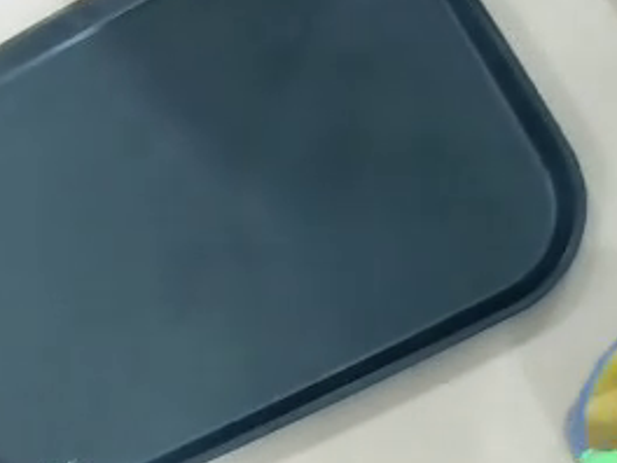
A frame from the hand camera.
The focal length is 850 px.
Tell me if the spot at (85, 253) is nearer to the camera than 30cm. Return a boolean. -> False
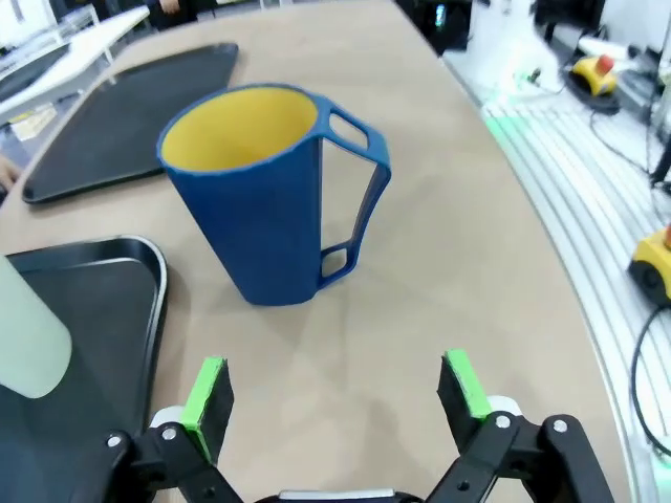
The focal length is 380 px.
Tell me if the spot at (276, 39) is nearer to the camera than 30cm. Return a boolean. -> False
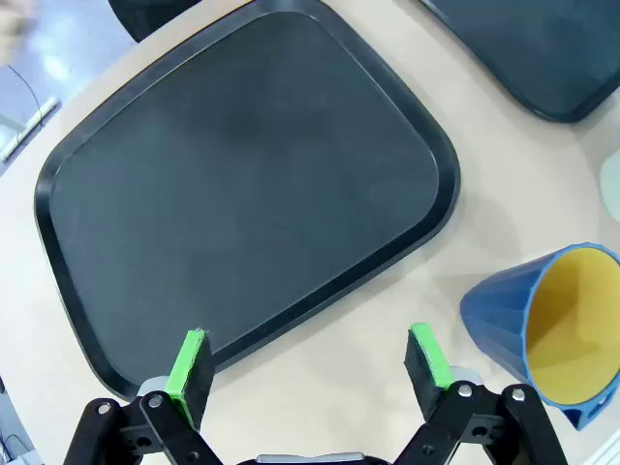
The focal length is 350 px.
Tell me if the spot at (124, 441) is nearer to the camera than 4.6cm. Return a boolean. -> False
